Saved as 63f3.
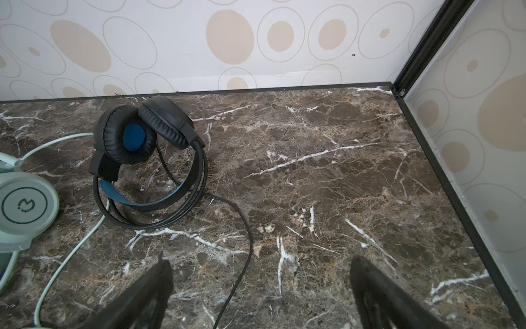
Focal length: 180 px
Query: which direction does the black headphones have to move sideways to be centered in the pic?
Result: right
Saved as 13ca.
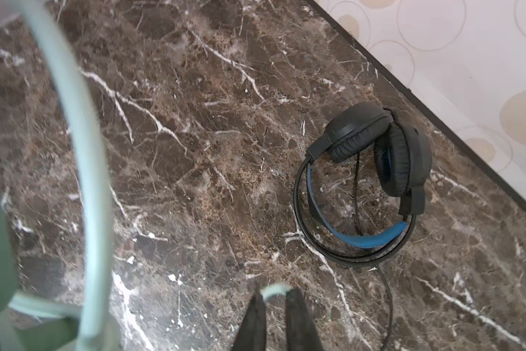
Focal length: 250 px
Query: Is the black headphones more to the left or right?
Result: right
